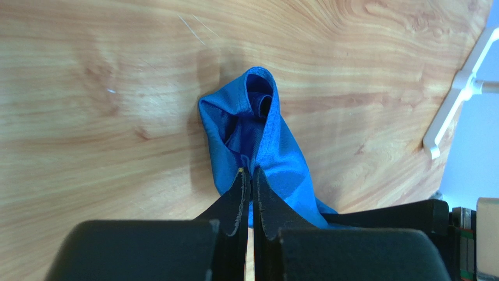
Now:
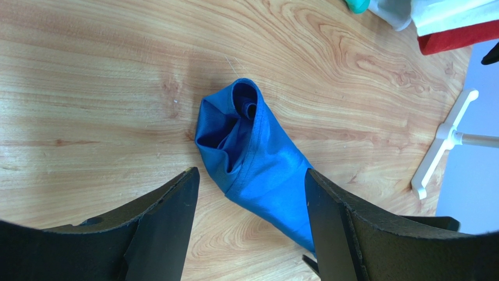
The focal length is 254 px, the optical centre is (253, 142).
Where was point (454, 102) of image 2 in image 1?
[474, 44]
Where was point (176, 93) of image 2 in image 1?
[109, 79]
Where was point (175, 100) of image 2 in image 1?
[111, 90]
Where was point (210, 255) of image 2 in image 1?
hidden
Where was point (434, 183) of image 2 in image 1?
[446, 137]
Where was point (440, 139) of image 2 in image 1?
[457, 90]
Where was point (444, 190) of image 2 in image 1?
[456, 142]
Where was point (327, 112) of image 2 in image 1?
[328, 75]
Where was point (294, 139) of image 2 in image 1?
[289, 117]
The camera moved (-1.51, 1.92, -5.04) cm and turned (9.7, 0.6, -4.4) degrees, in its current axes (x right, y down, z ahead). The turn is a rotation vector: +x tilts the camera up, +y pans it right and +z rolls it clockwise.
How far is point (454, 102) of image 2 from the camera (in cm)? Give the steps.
In image 1: (474, 44)
Lens distortion: small
Without the rotation = (474, 44) rotated by (-9.7, -0.6, 4.4) degrees = (465, 107)
Shift in x = 465 - 454 = 11 px
Pixels from centre = 465 - 253 = 212 px
Depth = (focal length * move right - pixels from centre * move ahead) / shift = (254 * (-1.51) - 212 * (-5.04)) / 11 = (-383.54 - (-1068.48)) / 11 = 684.94 / 11 = 62.3 cm
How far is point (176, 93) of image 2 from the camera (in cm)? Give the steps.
In image 1: (109, 79)
Lens distortion: small
Without the rotation = (109, 79) rotated by (-9.7, -0.6, 4.4) degrees = (113, 112)
Shift in x = 113 - 176 = -63 px
Pixels from centre = 113 - 253 = -140 px
Depth = (focal length * move right - pixels from centre * move ahead) / shift = (254 * (-1.51) - (-140) * (-5.04)) / (-63) = (-383.54 - 705.6) / (-63) = -1089.14 / (-63) = 17.3 cm
